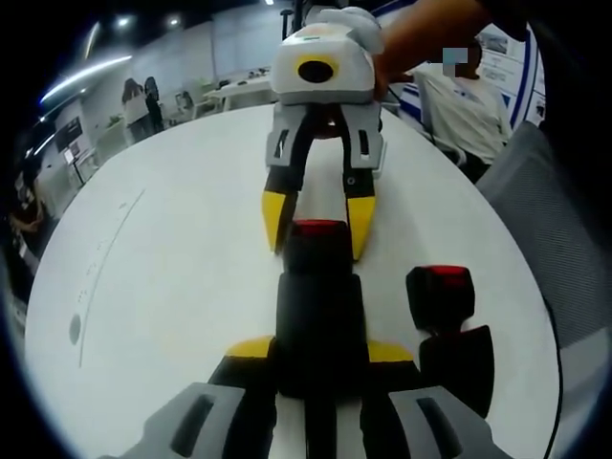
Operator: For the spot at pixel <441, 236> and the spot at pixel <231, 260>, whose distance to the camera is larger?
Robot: the spot at pixel <441, 236>
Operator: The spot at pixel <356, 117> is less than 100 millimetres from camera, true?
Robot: no
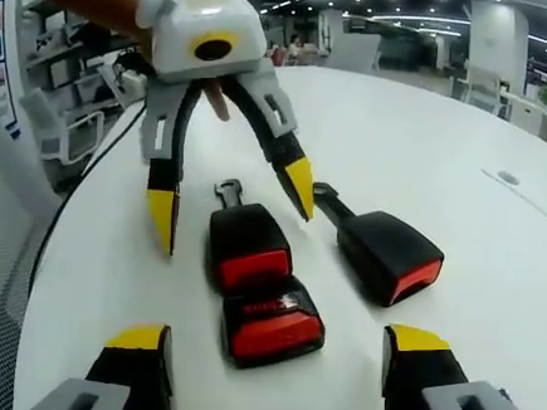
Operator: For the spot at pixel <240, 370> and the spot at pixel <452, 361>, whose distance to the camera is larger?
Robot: the spot at pixel <240, 370>
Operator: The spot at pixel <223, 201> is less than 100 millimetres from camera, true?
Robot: no
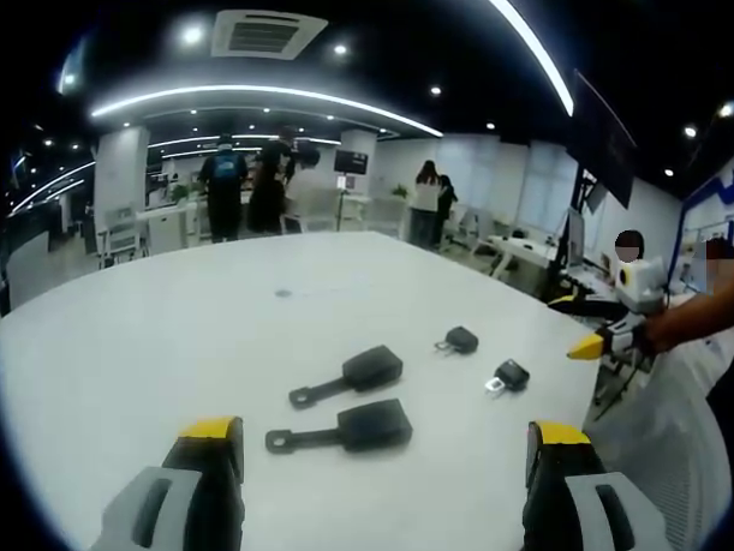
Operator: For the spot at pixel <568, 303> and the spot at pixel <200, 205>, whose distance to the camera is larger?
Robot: the spot at pixel <200, 205>
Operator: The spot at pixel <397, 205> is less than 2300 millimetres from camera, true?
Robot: no
